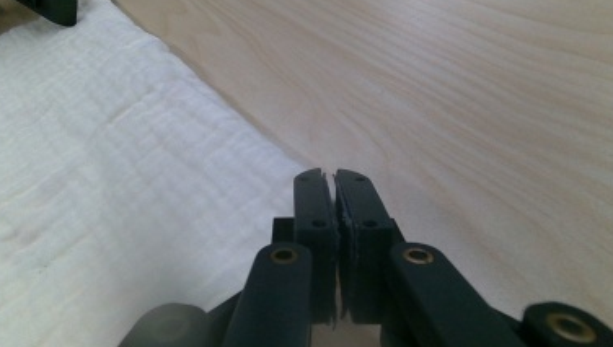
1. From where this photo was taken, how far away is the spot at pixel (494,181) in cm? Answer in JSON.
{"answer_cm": 12.5}
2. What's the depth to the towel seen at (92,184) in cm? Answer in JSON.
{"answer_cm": 15.6}
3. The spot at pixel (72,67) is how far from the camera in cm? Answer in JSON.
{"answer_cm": 20.7}
